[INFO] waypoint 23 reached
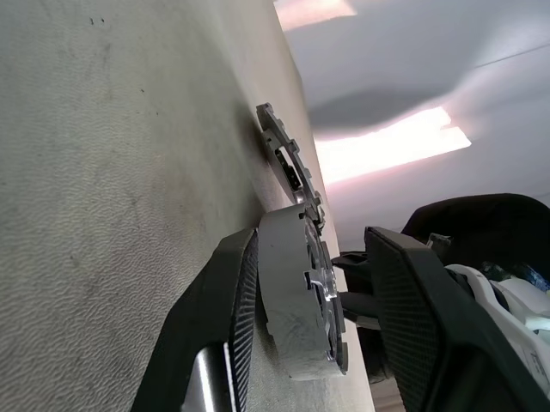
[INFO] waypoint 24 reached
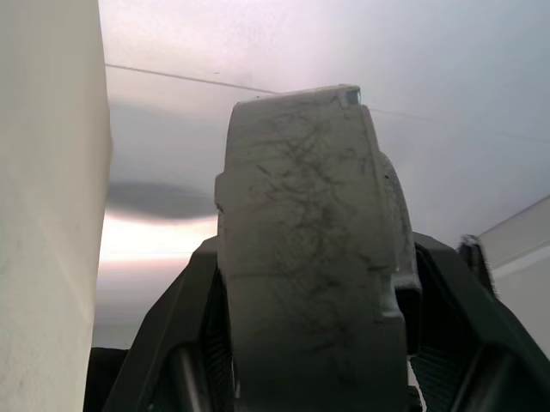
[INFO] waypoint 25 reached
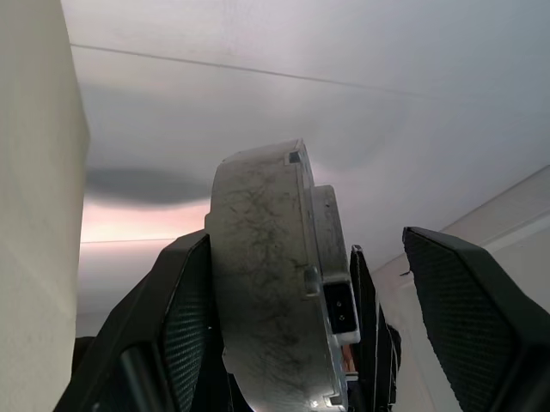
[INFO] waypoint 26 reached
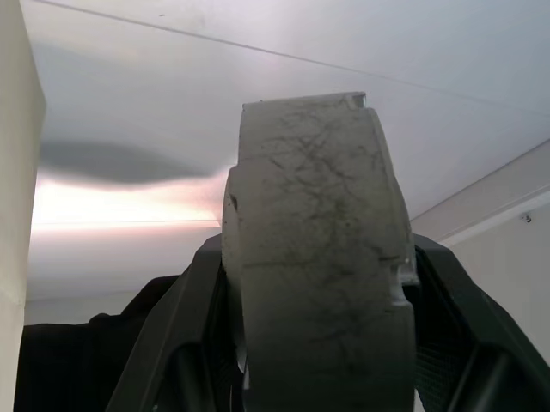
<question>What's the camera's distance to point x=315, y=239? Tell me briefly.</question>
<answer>Looks like 6.2 cm.</answer>
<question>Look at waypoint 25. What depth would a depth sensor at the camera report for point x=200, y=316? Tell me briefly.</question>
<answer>Close to 7.6 cm.</answer>
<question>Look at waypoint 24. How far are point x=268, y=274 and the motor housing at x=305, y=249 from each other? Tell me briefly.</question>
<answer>That's roughly 0.8 cm.</answer>
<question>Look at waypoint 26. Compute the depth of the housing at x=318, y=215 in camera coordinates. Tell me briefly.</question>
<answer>6.4 cm, roughly.</answer>
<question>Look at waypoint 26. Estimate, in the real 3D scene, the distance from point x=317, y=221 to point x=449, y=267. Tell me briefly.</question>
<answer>About 3.2 cm apart.</answer>
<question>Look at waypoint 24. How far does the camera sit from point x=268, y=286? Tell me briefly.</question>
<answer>Depth: 6.1 cm.</answer>
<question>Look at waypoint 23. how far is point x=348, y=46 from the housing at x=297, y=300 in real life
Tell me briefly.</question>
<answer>Straight line: 83.6 cm.</answer>
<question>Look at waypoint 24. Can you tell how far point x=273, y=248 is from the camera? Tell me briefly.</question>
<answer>Somewhere near 6.2 cm.</answer>
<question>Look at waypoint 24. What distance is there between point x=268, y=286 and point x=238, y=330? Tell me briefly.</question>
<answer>My estimate is 1.0 cm.</answer>
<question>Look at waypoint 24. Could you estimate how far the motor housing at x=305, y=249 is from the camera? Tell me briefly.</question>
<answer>6.1 cm or so.</answer>
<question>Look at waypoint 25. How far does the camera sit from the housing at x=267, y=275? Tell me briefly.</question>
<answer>I'd estimate 8.7 cm.</answer>
